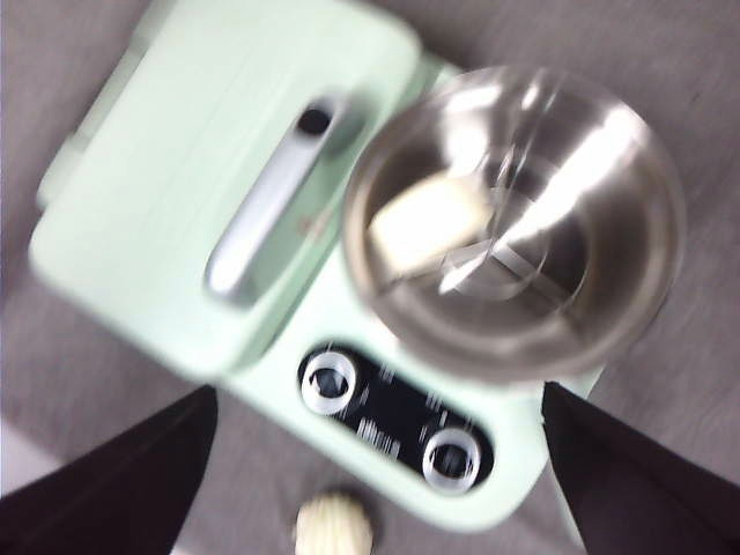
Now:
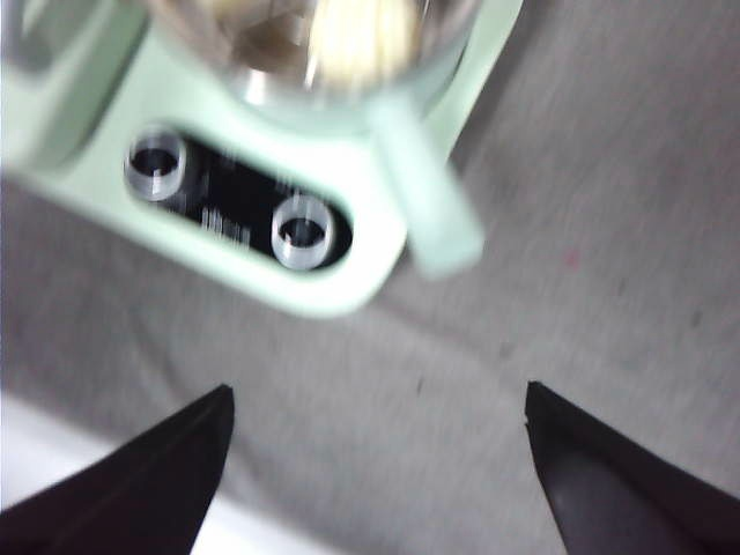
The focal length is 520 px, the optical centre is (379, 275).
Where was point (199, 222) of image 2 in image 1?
[355, 430]
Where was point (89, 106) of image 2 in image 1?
[276, 324]
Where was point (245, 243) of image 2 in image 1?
[394, 455]
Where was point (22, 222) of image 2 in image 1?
[192, 384]
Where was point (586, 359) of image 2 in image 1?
out of view
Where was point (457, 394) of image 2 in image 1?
out of view
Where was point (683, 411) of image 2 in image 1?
out of view
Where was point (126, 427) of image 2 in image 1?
out of view
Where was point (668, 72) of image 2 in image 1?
out of view
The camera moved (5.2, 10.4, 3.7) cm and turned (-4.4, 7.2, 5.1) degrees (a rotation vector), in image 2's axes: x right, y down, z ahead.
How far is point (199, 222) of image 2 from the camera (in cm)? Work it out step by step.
Same point in image 1: (355, 430)
Lens distortion: small
Without the rotation = (355, 430) rotated by (4.4, -7.2, -5.1) degrees = (302, 393)
Parallax in y = 393 - 222 = 171 px
Pixels from centre = 393 - 275 = 118 px
Depth = (focal length * move down - pixels from centre * move ahead) / parallax = (520 * 10.4 - 118 * 3.7) / 171 = (5408 - 436.6) / 171 = 4971.4 / 171 = 29.1 cm
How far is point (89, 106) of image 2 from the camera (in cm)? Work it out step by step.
Same point in image 1: (276, 324)
Lens distortion: small
Without the rotation = (276, 324) rotated by (4.4, -7.2, -5.1) degrees = (210, 297)
Parallax in y = 297 - 106 = 191 px
Pixels from centre = 297 - 275 = 22 px
Depth = (focal length * move down - pixels from centre * move ahead) / parallax = (520 * 10.4 - 22 * 3.7) / 191 = (5408 - 81.4) / 191 = 5326.6 / 191 = 27.9 cm
